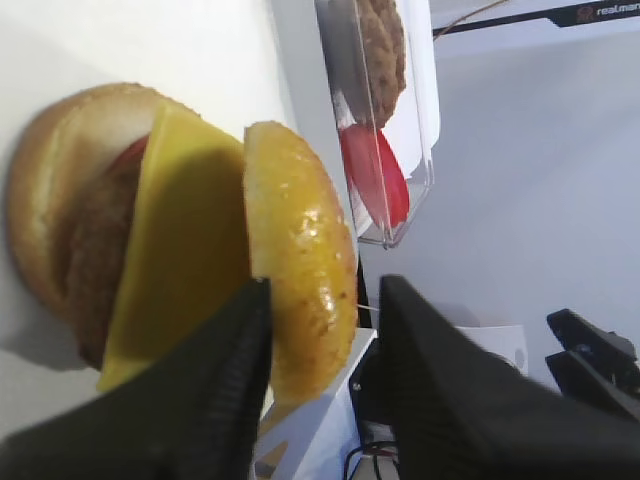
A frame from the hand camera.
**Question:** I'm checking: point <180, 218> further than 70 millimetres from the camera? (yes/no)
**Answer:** Yes

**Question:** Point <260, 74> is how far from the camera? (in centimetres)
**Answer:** Roughly 27.8 centimetres

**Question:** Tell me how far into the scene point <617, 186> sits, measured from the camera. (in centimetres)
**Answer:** Roughly 151.6 centimetres

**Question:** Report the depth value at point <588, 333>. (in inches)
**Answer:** Roughly 16.4 inches

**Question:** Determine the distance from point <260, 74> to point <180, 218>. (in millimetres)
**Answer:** Roughly 149 millimetres

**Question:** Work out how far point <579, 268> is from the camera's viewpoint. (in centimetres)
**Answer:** Roughly 168.3 centimetres

